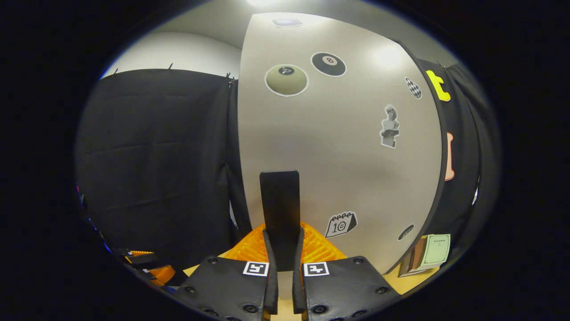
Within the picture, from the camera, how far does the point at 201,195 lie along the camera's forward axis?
661 millimetres

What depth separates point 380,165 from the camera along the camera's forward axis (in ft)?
0.43

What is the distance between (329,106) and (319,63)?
6.5cm

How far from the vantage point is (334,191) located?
0.438ft

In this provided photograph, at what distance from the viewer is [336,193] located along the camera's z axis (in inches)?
5.27

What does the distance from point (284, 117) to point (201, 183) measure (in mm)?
722

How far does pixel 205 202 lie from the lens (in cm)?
67.4

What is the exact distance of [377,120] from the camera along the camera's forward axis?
12.6cm

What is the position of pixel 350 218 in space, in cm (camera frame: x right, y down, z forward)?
(7.2, 6.8, 13.7)

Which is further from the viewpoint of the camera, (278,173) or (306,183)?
(306,183)

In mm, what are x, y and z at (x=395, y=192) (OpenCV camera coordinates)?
(136, 39, 134)

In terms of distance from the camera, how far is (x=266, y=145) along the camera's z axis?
12.6 centimetres

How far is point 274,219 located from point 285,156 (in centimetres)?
6.3

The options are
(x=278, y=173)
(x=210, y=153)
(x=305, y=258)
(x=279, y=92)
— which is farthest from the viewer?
(x=210, y=153)

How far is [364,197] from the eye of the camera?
0.14 metres

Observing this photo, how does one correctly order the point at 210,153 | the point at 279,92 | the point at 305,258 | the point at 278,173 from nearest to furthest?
the point at 305,258 → the point at 278,173 → the point at 279,92 → the point at 210,153

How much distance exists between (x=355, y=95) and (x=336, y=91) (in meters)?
0.02

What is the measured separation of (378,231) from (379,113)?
16.7cm

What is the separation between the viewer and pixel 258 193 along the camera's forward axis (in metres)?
0.12

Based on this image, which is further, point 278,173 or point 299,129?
point 299,129

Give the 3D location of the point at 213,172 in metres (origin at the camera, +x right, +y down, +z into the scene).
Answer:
(-0.402, 0.054, 0.723)
